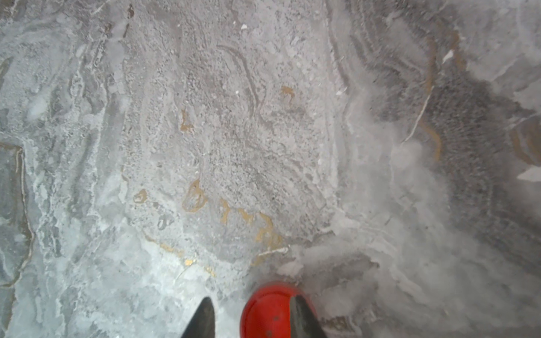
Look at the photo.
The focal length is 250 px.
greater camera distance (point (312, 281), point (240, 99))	point (240, 99)
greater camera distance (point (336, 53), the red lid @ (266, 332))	point (336, 53)
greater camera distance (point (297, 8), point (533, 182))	point (297, 8)
